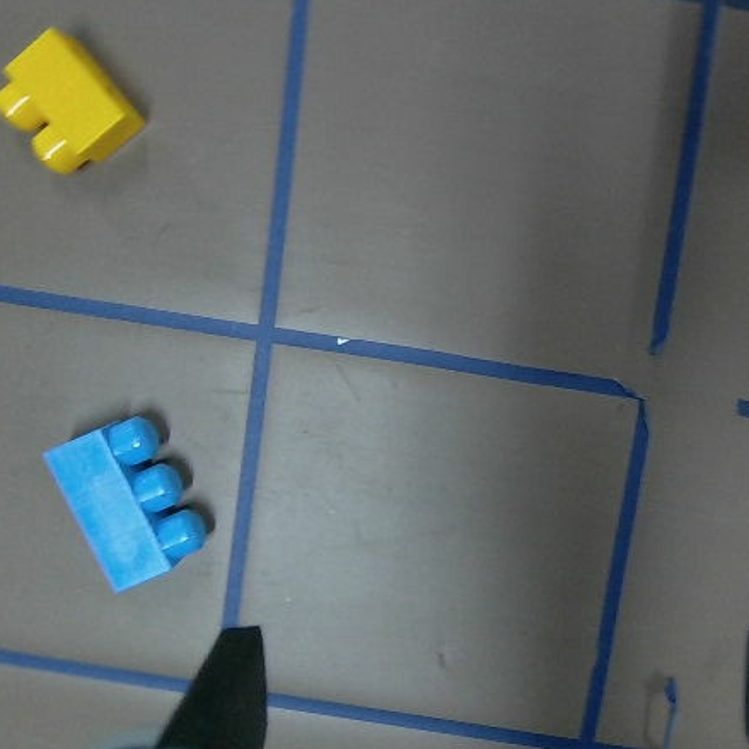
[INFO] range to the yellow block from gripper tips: 16 inches
